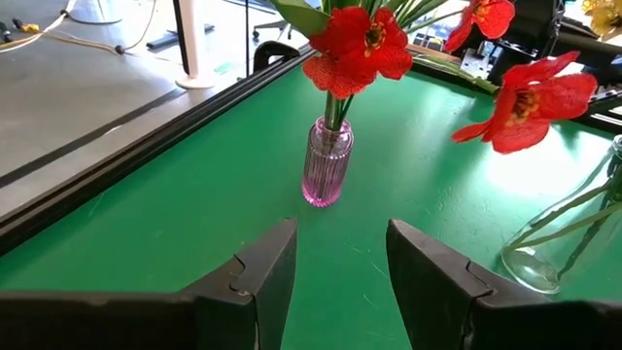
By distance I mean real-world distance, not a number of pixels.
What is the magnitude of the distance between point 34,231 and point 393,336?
30.3cm

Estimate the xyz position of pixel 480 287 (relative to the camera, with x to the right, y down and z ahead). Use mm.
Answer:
(32, 21, 61)

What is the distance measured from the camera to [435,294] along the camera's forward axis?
0.072m

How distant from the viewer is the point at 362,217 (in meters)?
0.326

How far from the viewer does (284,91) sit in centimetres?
50.7

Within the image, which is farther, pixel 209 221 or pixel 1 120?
pixel 1 120

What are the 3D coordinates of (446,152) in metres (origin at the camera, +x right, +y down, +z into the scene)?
(0.183, -0.037, 0.433)

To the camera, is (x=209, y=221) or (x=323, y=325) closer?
(x=323, y=325)

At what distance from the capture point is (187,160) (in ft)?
1.172

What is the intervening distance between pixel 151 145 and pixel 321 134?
200 millimetres

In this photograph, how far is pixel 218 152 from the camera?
1.228 ft

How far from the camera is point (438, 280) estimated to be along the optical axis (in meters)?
0.070

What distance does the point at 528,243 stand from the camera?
29.7cm

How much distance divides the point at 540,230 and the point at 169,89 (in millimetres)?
2735

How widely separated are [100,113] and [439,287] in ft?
8.625

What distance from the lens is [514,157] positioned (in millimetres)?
449

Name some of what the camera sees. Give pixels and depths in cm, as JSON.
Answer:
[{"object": "pink vase", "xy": [326, 166], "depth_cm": 29.8}, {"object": "red blossom sprays", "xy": [360, 44], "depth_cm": 12.1}]

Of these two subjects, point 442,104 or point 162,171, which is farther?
point 442,104
